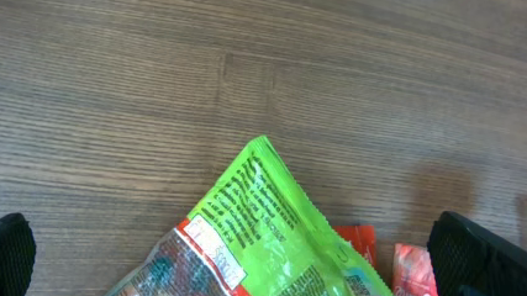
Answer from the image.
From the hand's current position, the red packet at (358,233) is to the right.
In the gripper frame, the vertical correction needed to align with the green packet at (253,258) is 11.1 centimeters down.
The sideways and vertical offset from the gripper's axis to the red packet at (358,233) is 8.5 centimeters right and 13.3 centimeters down.
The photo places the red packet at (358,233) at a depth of 27.1 centimeters.
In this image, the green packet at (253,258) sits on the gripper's right.
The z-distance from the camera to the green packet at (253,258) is 22.6 centimeters.
